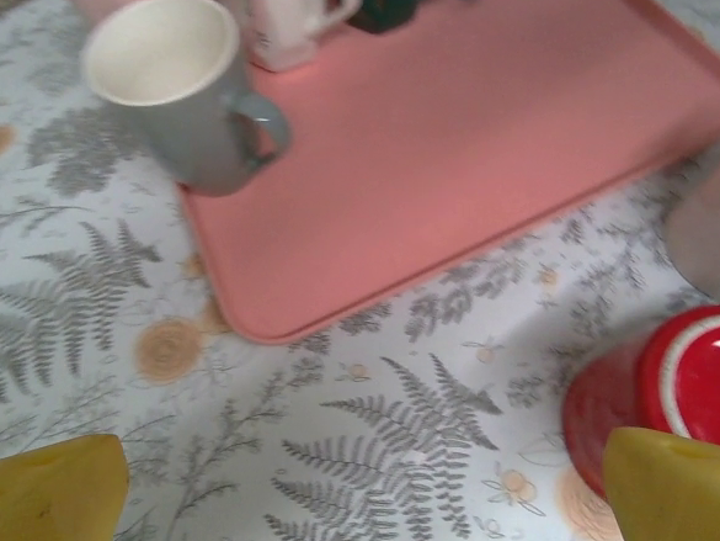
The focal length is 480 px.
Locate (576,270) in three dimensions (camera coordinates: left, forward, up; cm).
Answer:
(-13.1, 29.2, 0.0)

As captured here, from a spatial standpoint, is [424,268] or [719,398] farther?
[424,268]

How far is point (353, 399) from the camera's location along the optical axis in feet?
0.88

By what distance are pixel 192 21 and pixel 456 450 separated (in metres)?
0.28

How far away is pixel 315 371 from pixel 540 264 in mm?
151

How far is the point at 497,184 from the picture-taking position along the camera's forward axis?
0.32 m

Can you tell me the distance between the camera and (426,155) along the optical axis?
0.33 metres

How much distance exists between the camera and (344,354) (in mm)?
279

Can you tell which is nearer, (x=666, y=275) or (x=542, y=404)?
(x=542, y=404)

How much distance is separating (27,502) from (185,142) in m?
0.23

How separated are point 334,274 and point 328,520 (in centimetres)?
13.7

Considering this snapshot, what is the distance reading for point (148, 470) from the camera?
10.16 inches

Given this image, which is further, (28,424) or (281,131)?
(28,424)

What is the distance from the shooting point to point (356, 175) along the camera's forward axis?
0.33 metres

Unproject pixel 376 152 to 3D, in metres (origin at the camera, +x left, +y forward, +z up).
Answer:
(-0.011, 0.335, 0.082)

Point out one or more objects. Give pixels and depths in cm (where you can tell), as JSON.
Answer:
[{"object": "red mug", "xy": [683, 388], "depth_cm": 17.7}, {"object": "grey mug", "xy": [176, 88]}]

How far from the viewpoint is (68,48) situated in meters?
0.41

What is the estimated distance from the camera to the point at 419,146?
33.5cm
